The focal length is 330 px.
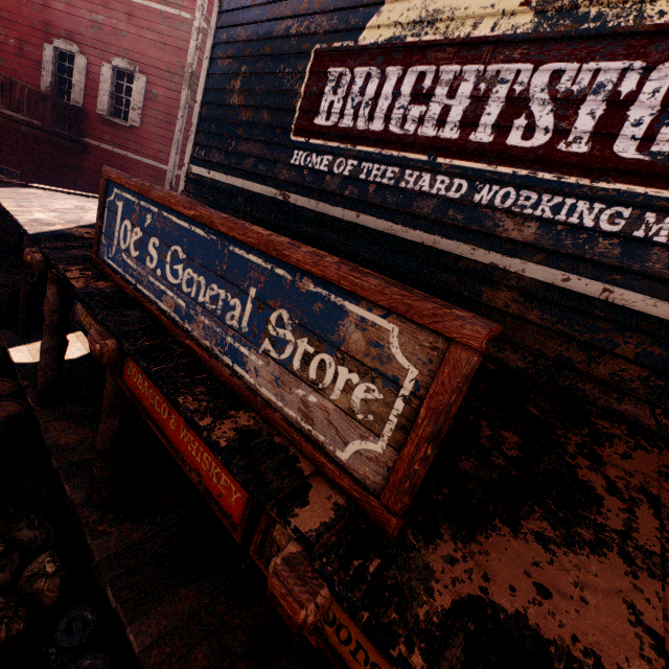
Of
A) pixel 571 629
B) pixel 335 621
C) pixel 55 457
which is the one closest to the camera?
pixel 571 629

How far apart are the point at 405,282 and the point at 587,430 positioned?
1.93m

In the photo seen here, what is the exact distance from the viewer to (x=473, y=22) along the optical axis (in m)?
2.97

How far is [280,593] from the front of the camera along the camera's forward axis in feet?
3.78

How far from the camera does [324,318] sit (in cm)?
150

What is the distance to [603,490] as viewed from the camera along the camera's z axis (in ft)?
5.59

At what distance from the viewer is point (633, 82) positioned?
2.33 metres

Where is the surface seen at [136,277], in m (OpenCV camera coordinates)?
(-1.58, -0.46, 2.67)

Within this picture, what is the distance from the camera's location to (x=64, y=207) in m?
4.95

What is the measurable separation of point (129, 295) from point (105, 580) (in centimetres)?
287

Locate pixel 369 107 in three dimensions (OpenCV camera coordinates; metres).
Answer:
(0.38, -2.46, 3.62)

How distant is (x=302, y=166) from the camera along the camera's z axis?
422cm

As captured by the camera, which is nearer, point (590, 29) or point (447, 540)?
point (447, 540)

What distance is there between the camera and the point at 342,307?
1.44 metres

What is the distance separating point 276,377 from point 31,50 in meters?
15.3

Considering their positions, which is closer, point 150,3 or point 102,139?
point 150,3

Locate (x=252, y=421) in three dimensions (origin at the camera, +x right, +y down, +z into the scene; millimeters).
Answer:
(-418, 445, 1705)

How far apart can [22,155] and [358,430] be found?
15.6 m

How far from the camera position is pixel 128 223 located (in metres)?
2.74

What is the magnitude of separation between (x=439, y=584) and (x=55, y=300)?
5.85m

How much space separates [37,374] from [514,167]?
295 inches

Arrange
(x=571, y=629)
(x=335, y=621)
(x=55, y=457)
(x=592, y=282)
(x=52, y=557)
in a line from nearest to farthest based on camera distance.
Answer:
1. (x=571, y=629)
2. (x=335, y=621)
3. (x=592, y=282)
4. (x=52, y=557)
5. (x=55, y=457)

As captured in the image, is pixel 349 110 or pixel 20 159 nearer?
pixel 349 110
